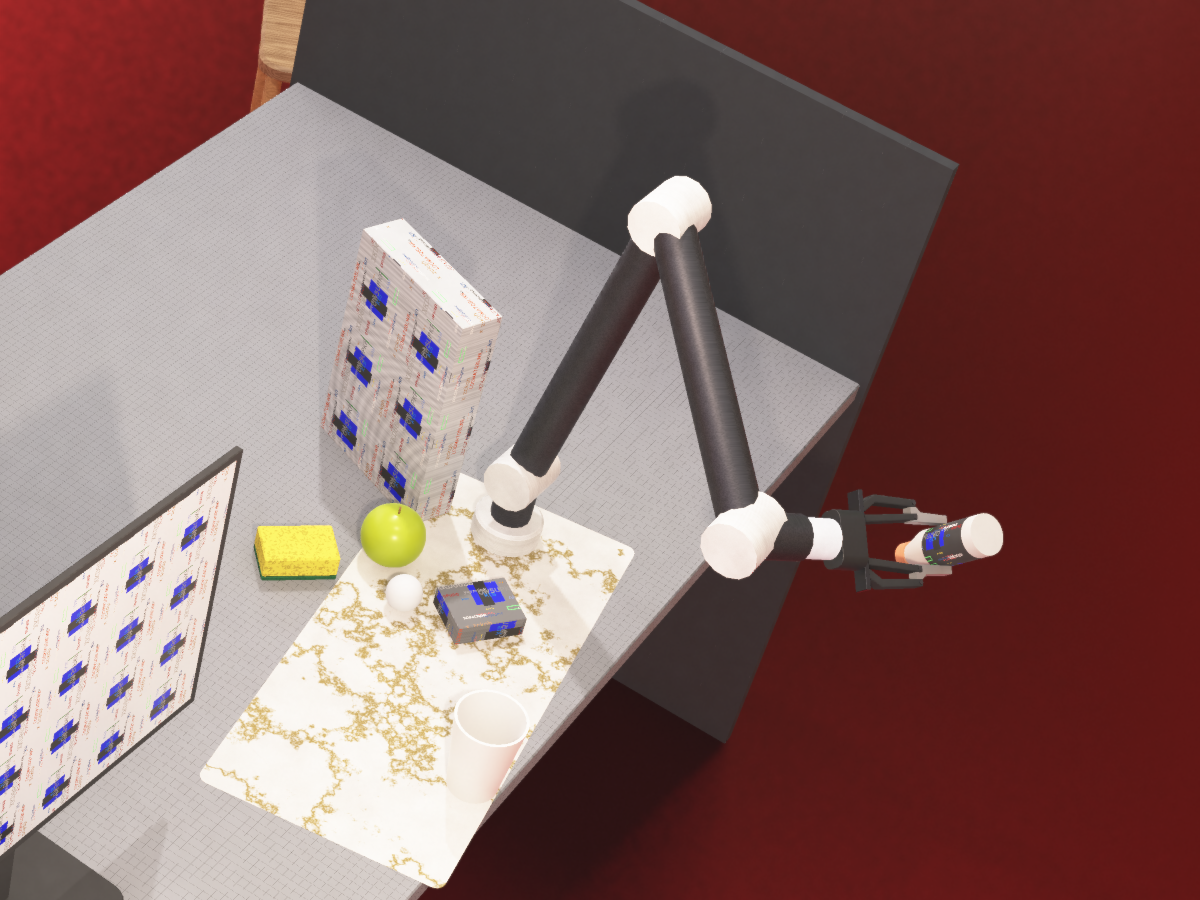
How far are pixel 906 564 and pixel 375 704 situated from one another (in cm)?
60.6

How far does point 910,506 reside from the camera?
2.675 m

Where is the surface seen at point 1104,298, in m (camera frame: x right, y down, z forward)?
(1.023, -0.307, 5.097)

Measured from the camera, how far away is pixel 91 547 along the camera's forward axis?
2.855 metres

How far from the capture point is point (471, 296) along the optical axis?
2863mm

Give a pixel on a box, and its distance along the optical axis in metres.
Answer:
(409, 369), 2.919 metres

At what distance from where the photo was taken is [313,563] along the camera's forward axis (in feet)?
9.454

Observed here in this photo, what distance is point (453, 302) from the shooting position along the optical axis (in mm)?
2847

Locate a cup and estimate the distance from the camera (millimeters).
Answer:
(484, 743), 2627 millimeters

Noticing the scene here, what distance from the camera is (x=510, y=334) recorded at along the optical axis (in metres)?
3.336

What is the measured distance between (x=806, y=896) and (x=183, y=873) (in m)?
1.384

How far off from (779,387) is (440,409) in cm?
65.5

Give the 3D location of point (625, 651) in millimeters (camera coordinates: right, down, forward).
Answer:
(30, 235, 2937)

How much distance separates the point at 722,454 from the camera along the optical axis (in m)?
2.559

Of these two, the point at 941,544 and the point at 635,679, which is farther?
the point at 635,679

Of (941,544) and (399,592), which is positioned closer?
(941,544)

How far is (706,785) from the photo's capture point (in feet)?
12.527

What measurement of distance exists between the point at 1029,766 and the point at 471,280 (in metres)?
1.287

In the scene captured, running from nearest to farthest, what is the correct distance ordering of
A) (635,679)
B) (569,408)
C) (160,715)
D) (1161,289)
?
1. (160,715)
2. (569,408)
3. (635,679)
4. (1161,289)
